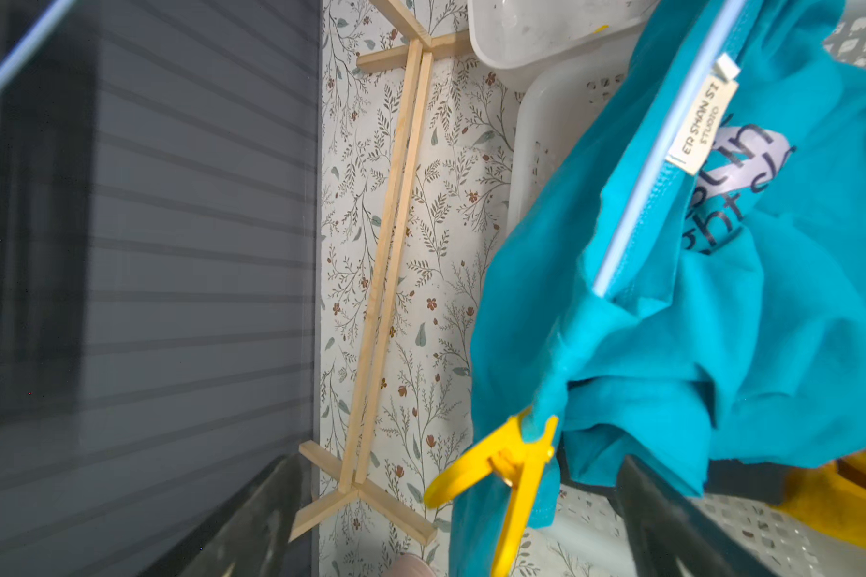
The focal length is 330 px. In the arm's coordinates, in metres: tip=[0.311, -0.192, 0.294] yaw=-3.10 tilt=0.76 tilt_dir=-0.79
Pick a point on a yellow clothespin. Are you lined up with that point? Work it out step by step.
Yellow clothespin: at (517, 459)
Where the gripper would land if lowered straight down: (477, 453)
Gap right in the picture ~ 0.012 m
Gap up in the picture ~ -0.001 m
Picture right, in the arm's axes = (cos(yaw), sin(yaw)) = (cos(-3.10), sin(-3.10)) = (-0.999, -0.042)
Picture up, in the arm's axes = (-sin(yaw), cos(yaw)) = (0.042, -0.999)
Move = gap right * picture right + gap up * picture up = 0.012 * (-0.999, -0.042) + (-0.001) * (0.042, -0.999) = (-0.012, 0.000) m
New position = tip + move = (0.311, -0.192) + (-0.012, 0.000) = (0.299, -0.192) m
Distance to move = sqrt((-0.012)**2 + 0.000**2) = 0.012 m
Lined up (within 0.02 m)? 0.012 < 0.02, so yes
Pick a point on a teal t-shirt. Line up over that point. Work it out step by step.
Teal t-shirt: at (742, 348)
Where the gripper would land if lowered straight down: (477, 453)
Gap right in the picture ~ 0.078 m
Gap up in the picture ~ 0.030 m
Picture right, in the arm's axes = (cos(yaw), sin(yaw)) = (cos(-3.10), sin(-3.10)) = (-0.999, -0.042)
Picture up, in the arm's axes = (-sin(yaw), cos(yaw)) = (0.042, -0.999)
Move = gap right * picture right + gap up * picture up = 0.078 * (-0.999, -0.042) + 0.030 * (0.042, -0.999) = (-0.077, -0.033) m
New position = tip + move = (0.311, -0.192) + (-0.077, -0.033) = (0.234, -0.225) m
Distance to move = sqrt((-0.077)**2 + (-0.033)**2) = 0.084 m
Already lined up (within 0.02 m)? 0.084 >= 0.02, so no
